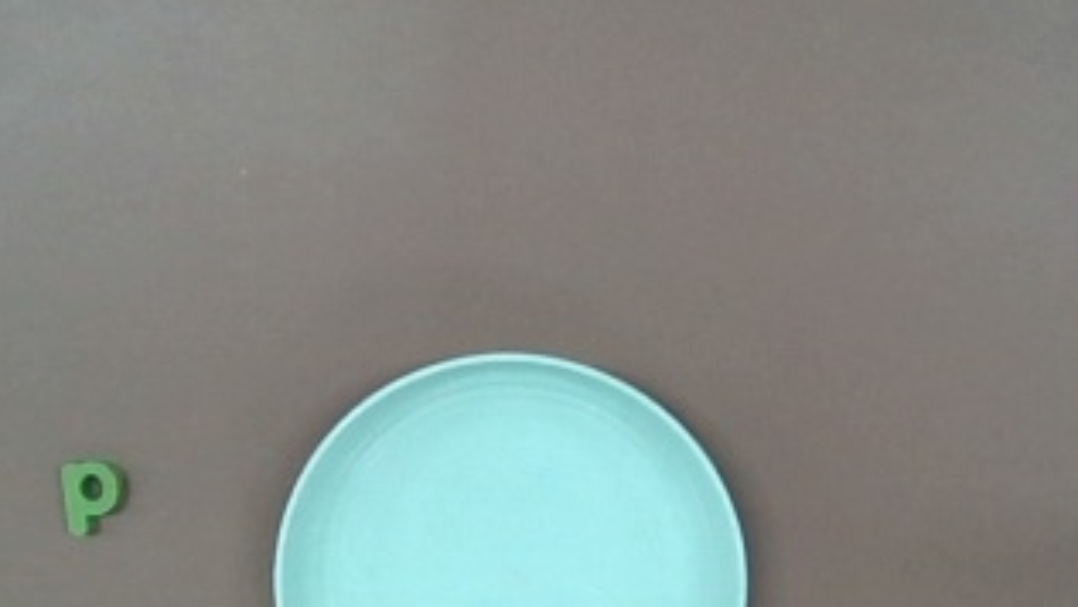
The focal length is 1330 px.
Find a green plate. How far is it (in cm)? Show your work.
Location: (516, 581)
Edge pixels: (274, 584), (748, 584)
Apparent size = 748 − 274 = 474 px
Actual size ≈ 20.1 cm
Depth = focal length × actual size / apparent size = 1330 × 20.1 / 474 = 56.4 cm
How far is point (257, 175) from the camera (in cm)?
56.4
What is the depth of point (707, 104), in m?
0.555
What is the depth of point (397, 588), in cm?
57.5
